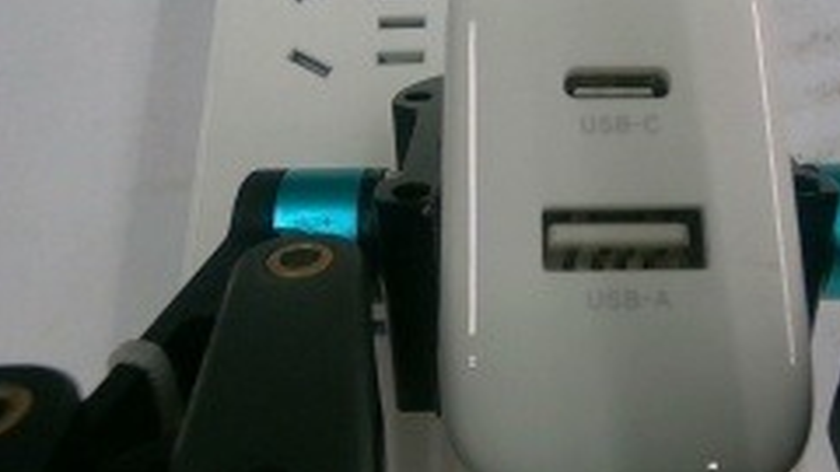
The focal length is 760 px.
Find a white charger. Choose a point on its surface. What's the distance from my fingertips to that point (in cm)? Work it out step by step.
Where the fingertips would meet: at (574, 228), depth ~ 11.2 cm
White charger: at (624, 351), depth ~ 7.3 cm
Ahead = object depth - fingertip depth = 7.3 - 11.2 = -3.9 cm
Right of the fingertips ~ 0.2 cm
Down from the fingertips ~ 0.9 cm
Distance = sqrt(ahead**2 + right**2 + down**2) = sqrt((-3.9)**2 + 0.2**2 + 0.9**2) = 4.0 cm
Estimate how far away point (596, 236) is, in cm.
7.6
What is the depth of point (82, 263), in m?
0.139
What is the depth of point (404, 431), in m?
0.092
